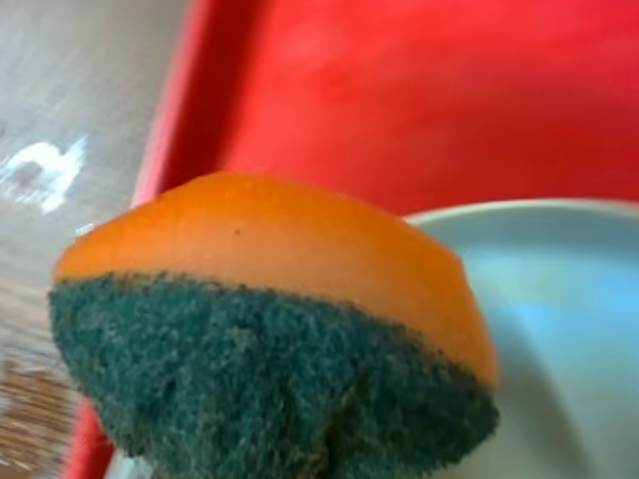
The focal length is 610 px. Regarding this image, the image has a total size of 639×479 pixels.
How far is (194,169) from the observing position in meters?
0.144

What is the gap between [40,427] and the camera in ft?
0.474

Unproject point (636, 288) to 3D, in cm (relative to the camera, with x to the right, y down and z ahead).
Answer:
(6.9, 1.1, 14.7)

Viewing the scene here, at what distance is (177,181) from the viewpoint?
0.140 metres

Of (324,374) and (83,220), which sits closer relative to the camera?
(324,374)

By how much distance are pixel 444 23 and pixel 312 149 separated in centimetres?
4.2

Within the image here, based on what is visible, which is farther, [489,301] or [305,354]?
[489,301]

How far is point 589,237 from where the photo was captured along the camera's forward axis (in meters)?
0.146

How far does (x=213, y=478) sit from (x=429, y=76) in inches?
4.47

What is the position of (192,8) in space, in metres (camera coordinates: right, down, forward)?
(-0.032, -0.058, 0.152)

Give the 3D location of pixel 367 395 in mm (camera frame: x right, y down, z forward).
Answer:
(5, 18, 72)

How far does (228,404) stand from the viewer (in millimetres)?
65

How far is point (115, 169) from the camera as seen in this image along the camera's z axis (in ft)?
0.489

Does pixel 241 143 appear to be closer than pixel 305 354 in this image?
No

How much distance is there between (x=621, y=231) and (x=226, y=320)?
0.111 m

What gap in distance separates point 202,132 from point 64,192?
0.128ft

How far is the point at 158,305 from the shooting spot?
0.217 feet

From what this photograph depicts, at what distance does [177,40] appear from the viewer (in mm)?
152

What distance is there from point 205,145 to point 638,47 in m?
0.101

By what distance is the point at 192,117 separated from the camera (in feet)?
0.469

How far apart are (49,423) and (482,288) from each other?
0.361 ft
